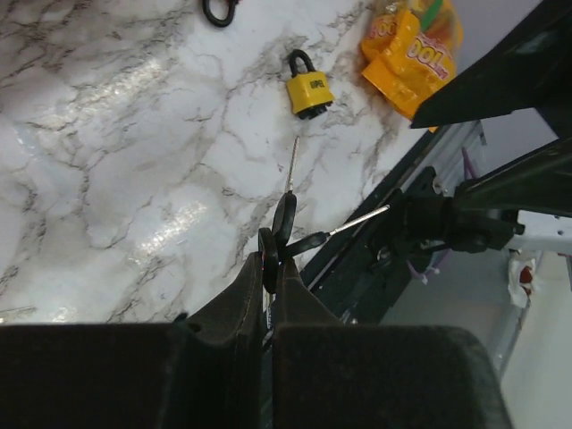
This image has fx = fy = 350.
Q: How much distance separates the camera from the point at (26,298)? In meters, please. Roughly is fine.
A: Around 0.23m.
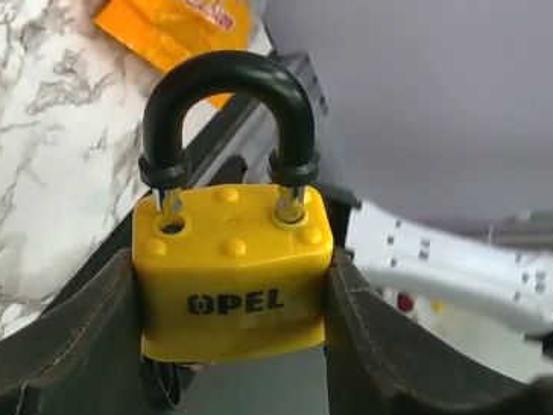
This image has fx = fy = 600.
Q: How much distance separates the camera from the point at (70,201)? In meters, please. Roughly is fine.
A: Around 0.44m.
